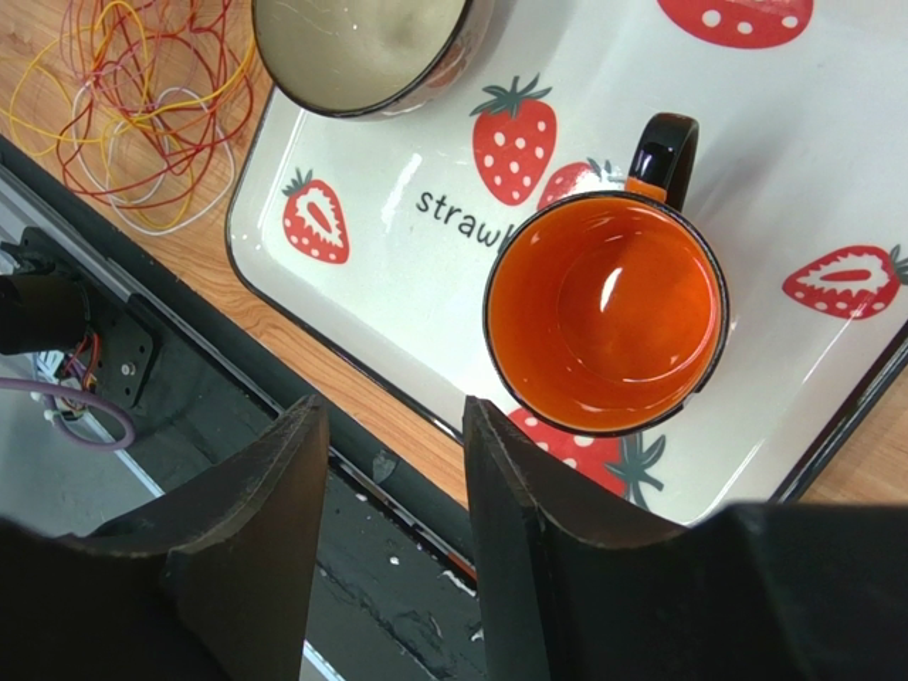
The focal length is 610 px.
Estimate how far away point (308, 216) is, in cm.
39.3
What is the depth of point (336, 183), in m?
0.380
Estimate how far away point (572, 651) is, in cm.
6.1
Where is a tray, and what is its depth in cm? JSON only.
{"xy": [850, 178], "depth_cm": 24.9}
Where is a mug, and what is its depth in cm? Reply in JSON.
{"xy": [362, 57], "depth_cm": 33.8}
